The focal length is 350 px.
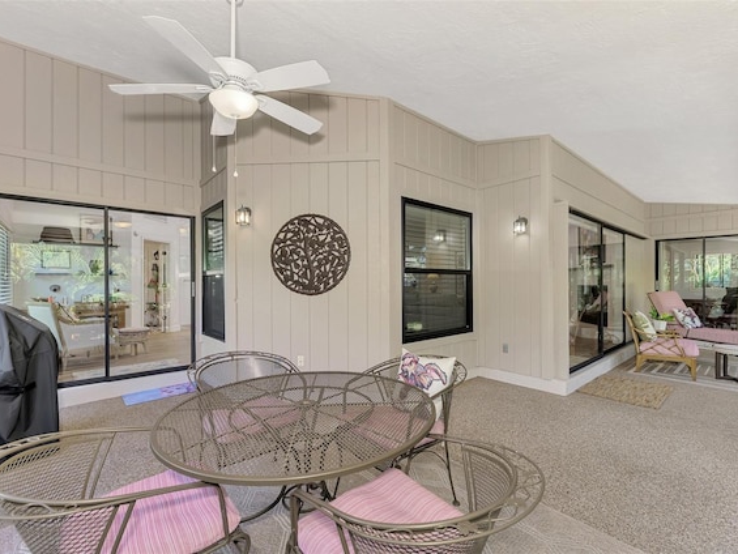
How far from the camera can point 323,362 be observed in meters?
3.84

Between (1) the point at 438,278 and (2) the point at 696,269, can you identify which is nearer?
(1) the point at 438,278

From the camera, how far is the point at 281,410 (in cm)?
191

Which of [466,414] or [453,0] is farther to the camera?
[466,414]

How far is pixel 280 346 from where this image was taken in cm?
390

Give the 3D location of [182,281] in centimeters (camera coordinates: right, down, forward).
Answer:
(-265, 6, 500)

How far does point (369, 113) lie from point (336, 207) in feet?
3.48

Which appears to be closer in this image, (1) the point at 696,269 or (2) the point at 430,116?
(2) the point at 430,116

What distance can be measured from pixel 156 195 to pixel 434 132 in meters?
3.62

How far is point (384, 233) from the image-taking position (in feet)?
12.2

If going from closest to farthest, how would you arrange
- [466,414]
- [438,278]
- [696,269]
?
1. [466,414]
2. [438,278]
3. [696,269]

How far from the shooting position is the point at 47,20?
9.75 ft

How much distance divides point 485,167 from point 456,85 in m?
1.68

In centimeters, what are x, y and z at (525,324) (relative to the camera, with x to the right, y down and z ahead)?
(197, 60, 439)

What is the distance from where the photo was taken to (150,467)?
8.56 feet

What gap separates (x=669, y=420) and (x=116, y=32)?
613 centimetres

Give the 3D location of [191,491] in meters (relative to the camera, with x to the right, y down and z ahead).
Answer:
(-0.76, 0.92, 1.52)

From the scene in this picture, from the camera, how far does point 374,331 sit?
3742mm

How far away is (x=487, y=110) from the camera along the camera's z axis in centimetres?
378

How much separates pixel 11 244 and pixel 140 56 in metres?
2.42

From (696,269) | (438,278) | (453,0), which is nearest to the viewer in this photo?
(453,0)

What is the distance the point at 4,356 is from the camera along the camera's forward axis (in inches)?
95.2

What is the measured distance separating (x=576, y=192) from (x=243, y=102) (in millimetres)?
4454
